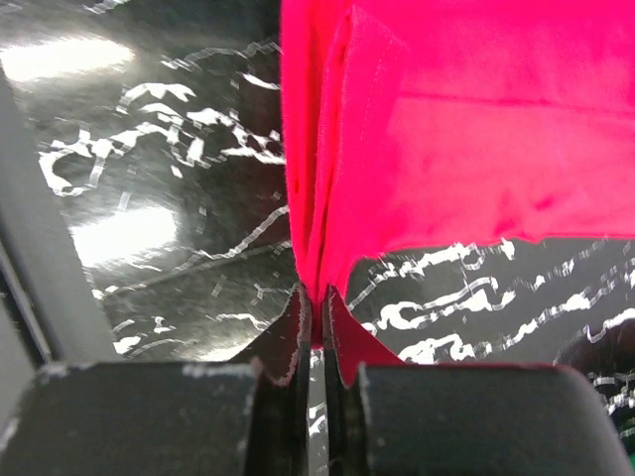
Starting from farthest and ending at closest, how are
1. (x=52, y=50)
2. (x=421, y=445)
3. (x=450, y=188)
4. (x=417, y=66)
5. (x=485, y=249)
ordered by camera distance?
(x=485, y=249) → (x=450, y=188) → (x=417, y=66) → (x=52, y=50) → (x=421, y=445)

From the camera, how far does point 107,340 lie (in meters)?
0.230

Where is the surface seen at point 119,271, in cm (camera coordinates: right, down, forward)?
(-11.7, 1.7, 22.4)

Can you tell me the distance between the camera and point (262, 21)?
223 mm

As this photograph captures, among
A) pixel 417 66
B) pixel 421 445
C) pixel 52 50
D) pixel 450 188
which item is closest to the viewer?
pixel 421 445

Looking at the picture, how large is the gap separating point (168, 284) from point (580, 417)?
0.765ft

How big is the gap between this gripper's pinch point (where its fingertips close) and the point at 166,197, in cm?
12.5

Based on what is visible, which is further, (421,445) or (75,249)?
(75,249)

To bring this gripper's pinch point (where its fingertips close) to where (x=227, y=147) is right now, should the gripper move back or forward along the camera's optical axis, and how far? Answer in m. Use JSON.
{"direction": "forward", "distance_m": 0.081}

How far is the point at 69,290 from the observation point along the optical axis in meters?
0.219

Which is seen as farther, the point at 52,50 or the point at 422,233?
the point at 422,233

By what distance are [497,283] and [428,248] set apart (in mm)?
75

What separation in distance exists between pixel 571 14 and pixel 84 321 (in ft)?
1.269

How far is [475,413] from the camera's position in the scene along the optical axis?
3.1cm

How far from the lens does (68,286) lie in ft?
0.717

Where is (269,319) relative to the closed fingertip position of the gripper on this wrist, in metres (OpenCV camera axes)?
(-0.033, 0.032, 0.109)

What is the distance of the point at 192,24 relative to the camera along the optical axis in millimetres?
212

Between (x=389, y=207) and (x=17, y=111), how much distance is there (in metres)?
0.215

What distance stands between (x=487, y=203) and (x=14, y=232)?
299 mm

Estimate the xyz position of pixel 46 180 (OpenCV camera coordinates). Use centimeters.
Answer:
(-14.7, -3.3, 20.5)

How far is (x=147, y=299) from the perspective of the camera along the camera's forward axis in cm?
23.2

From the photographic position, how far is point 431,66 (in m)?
0.256

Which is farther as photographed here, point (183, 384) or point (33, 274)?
point (33, 274)

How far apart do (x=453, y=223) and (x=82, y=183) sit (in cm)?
23.7

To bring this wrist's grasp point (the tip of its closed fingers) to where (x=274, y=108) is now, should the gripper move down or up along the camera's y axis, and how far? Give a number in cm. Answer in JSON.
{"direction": "up", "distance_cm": 10.0}

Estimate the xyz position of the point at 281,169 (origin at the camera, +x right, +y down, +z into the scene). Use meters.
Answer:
(-0.025, -0.045, 0.242)

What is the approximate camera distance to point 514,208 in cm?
29.2
